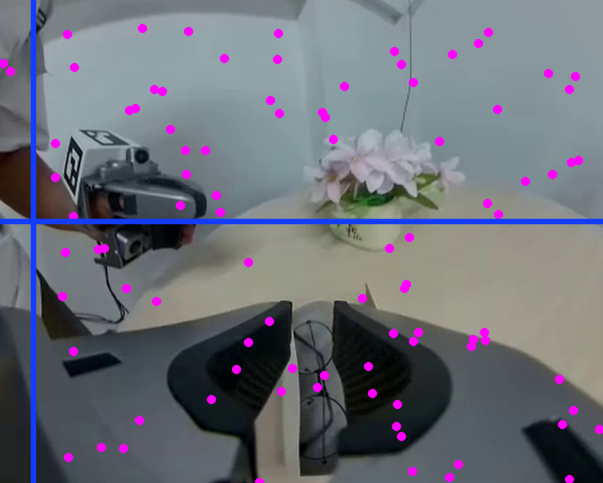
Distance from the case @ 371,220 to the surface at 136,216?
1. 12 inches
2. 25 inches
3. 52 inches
1
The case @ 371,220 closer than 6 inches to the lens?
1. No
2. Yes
1
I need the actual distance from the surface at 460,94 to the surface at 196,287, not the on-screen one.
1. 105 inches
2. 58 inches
2
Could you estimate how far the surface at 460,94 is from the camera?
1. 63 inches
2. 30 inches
2
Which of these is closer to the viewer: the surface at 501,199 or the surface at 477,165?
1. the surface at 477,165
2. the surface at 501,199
2
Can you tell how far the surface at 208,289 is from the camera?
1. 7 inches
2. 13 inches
2
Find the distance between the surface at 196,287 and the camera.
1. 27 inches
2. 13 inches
2
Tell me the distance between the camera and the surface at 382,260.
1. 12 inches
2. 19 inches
1
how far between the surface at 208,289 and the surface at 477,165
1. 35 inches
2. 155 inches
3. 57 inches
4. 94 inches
3
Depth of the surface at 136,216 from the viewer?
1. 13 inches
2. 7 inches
2
